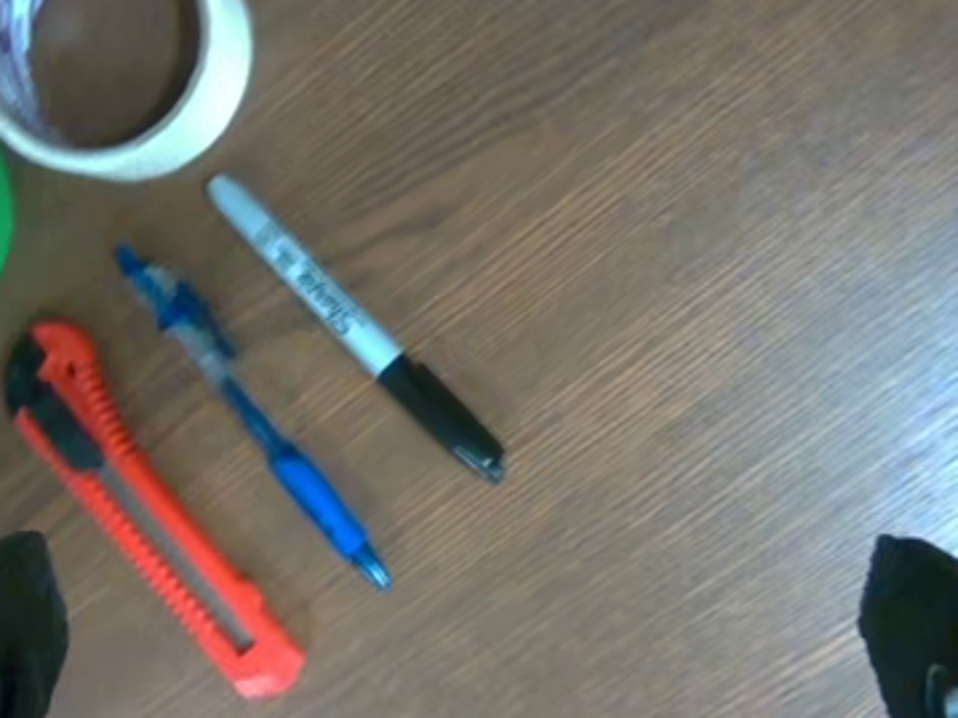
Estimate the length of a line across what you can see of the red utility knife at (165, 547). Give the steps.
True span ≈ 14.9 cm
Edge pixels: (21, 337), (267, 696)
Span in pixels = √((267 - 21)² + (696 - 337)²) = 435 px
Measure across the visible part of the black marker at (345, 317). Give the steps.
True span ≈ 13.6 cm
Edge pixels: (212, 184), (502, 474)
Span in pixels = √((502 - 212)² + (474 - 184)²) = 410 px
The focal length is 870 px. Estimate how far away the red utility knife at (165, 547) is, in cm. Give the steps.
Distance from the camera = focal length · true span / span in pixels = 870 · 14.9 / 435 = 29.8 cm
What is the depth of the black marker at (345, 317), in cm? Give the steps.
Distance from the camera = focal length · true span / span in pixels = 870 · 13.6 / 410 = 28.9 cm
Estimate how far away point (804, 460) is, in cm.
27.3
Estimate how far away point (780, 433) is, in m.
0.275
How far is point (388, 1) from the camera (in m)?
0.293
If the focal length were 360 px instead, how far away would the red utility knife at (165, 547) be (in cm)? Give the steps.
Distance from the camera = focal length · true span / span in pixels = 360 · 14.9 / 435 = 12.3 cm
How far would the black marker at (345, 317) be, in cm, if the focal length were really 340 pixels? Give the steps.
Distance from the camera = focal length · true span / span in pixels = 340 · 13.6 / 410 = 11.3 cm
